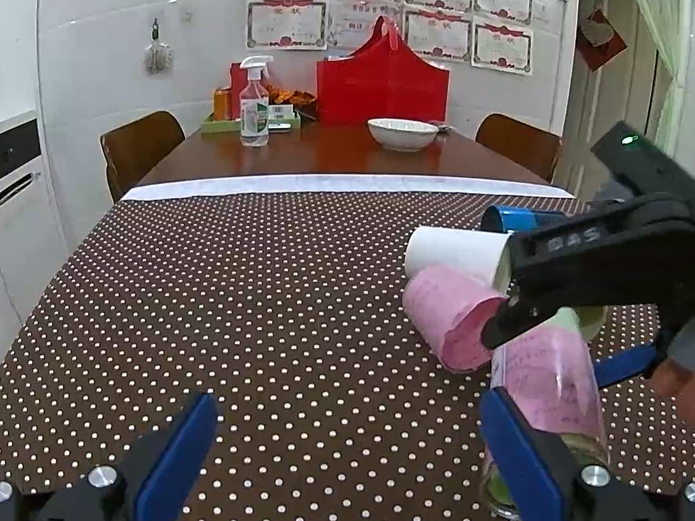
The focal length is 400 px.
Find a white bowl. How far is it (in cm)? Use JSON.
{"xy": [402, 134], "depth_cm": 82.2}
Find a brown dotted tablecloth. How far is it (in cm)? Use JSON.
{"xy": [228, 323], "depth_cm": 31.2}
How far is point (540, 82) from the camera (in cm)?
134.1
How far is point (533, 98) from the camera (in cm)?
138.0
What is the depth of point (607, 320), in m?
0.34
